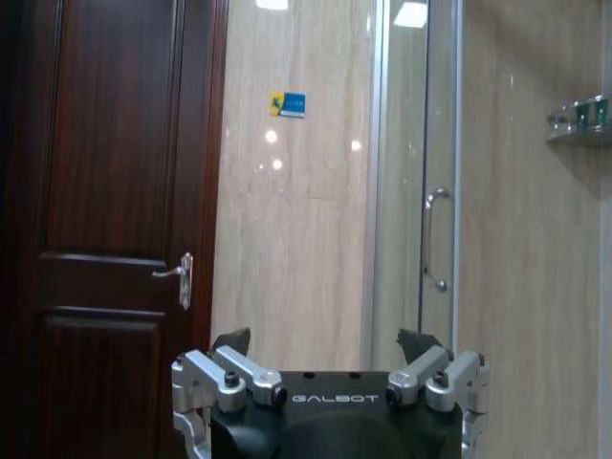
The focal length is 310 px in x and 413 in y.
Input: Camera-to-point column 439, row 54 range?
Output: 27.1 inches
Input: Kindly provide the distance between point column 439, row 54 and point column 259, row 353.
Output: 32.9 inches
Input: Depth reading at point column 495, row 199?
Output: 43.7 inches
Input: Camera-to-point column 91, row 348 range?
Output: 43.8 inches
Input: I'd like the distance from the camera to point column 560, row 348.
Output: 43.6 inches
